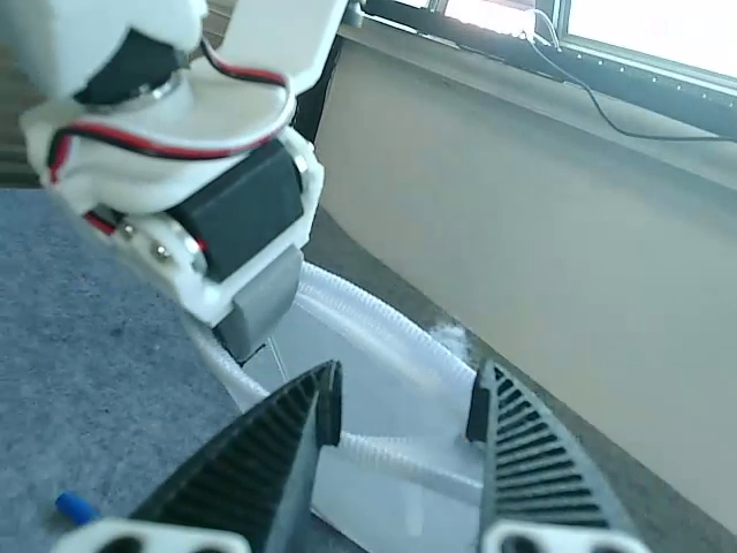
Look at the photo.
1. Let me know the depth of the spot at (606, 101).
Approx. 0.445 meters.
2. Let me know the depth of the spot at (271, 520).
Approx. 0.081 meters.
3. Let me know the depth of the spot at (388, 20).
Approx. 0.609 meters.
4. Let me know the depth of the spot at (709, 307).
Approx. 0.416 meters.
5. Let me know the depth of the spot at (22, 333).
Approx. 0.351 meters.
